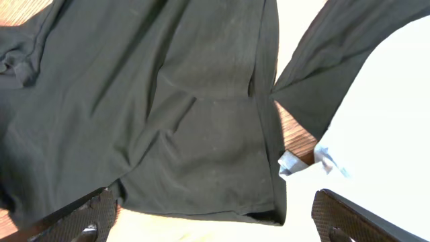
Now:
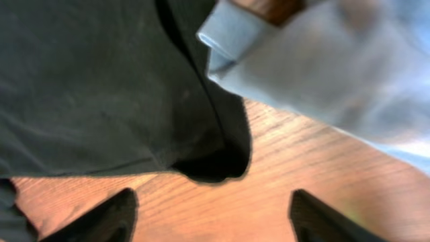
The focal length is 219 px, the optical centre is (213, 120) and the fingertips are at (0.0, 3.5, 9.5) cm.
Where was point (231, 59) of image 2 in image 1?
[289, 171]
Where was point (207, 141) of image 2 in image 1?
[267, 204]
